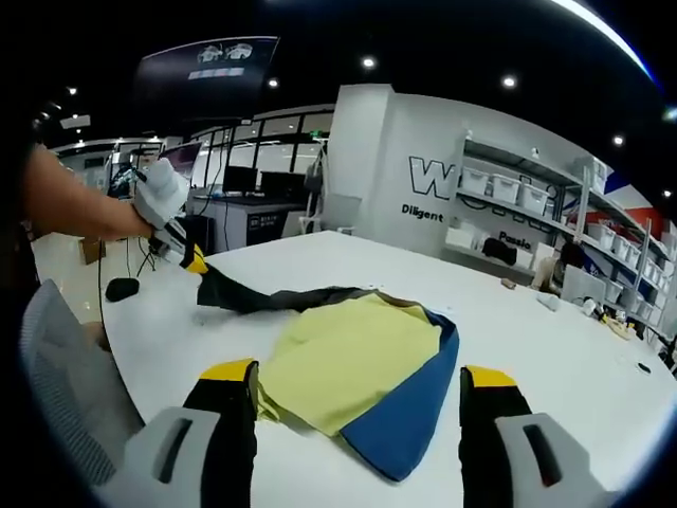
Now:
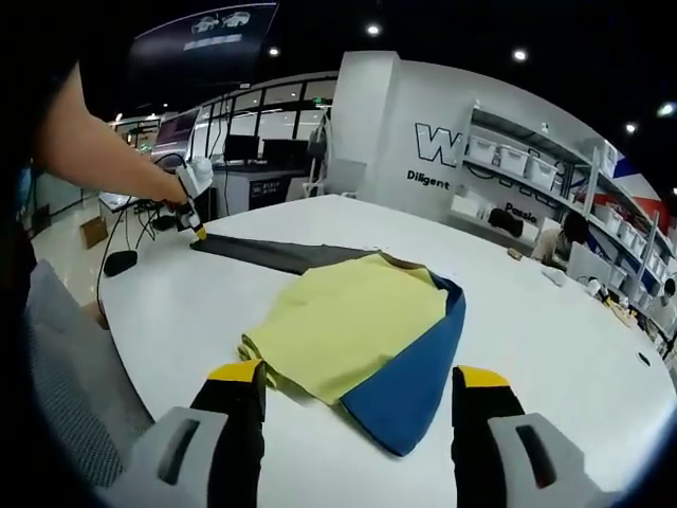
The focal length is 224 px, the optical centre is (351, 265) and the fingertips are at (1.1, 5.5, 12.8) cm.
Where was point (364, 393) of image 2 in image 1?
[362, 425]
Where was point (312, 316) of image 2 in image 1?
[312, 354]
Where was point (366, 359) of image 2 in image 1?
[364, 394]
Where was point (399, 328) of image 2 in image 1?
[395, 365]
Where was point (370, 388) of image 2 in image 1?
[369, 421]
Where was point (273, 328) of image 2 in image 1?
[275, 365]
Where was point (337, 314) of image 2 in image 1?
[336, 353]
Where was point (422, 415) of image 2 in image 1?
[417, 444]
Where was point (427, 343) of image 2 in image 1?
[422, 377]
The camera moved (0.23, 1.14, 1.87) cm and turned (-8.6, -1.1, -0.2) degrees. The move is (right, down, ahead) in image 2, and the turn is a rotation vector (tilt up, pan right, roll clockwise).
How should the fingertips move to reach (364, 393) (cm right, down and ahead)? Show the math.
In image 1: (362, 425)
Lens distortion: too large to triangulate
Estimated depth ≈ 19.5 cm
Right of the camera ≈ 1.2 cm
Down from the camera ≈ 12.6 cm
Offset = (right, down, depth) - fingertips = (1.2, 12.6, 19.5) - (1.1, 5.5, 12.8) = (0.1, 7.1, 6.7) cm
Would the fingertips close on that exact spot? no
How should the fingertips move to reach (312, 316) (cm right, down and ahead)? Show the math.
In image 1: (312, 354)
Lens distortion: small
Without the rotation = (312, 354) rotated by (8.6, 1.1, 0.2) degrees = (318, 317)
Disparity in x = 318 - 312 = 6 px, too small to triangulate
Estimated depth ≈ 28.7 cm
Right of the camera ≈ -5.1 cm
Down from the camera ≈ 6.8 cm
Offset = (right, down, depth) - fingertips = (-5.1, 6.8, 28.7) - (1.1, 5.5, 12.8) = (-6.2, 1.3, 15.9) cm
Would the fingertips close on that exact spot? no
